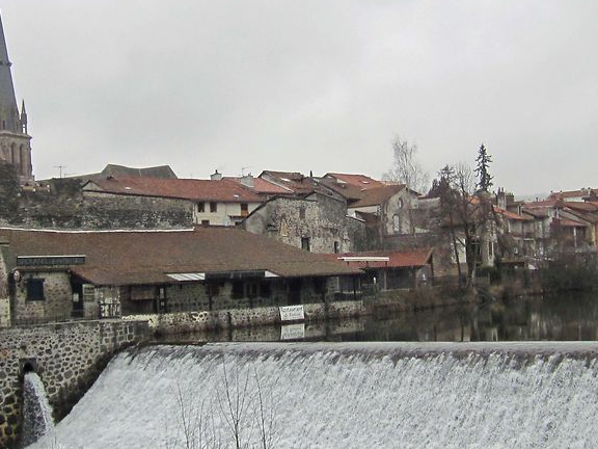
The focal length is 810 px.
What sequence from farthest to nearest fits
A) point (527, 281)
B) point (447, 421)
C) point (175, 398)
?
point (527, 281), point (175, 398), point (447, 421)

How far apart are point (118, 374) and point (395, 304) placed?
969 inches

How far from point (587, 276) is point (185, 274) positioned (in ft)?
116

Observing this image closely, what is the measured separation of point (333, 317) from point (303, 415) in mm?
23666

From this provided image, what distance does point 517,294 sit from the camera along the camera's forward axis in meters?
54.2

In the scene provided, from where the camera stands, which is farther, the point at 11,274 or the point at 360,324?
the point at 360,324

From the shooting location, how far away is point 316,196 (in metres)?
55.7

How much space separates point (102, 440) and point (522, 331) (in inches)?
745

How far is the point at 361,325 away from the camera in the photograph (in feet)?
124

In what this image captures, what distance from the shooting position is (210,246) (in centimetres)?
4068

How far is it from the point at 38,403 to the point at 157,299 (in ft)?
47.5

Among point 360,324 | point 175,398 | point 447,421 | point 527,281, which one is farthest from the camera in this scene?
point 527,281

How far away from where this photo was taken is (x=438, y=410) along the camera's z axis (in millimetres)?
15378

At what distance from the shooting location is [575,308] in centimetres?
4225

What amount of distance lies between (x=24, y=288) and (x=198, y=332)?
7381mm

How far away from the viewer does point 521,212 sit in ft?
253

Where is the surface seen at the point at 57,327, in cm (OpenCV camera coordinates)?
(-645, 278, 2206)

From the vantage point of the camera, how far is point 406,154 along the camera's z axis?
78.6 meters

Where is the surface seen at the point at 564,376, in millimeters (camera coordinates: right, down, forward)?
(4874, 2791, 14459)

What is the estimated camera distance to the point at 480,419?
14.7m

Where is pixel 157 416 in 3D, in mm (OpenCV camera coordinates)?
(-3339, 4528, 19143)

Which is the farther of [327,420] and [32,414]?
[32,414]
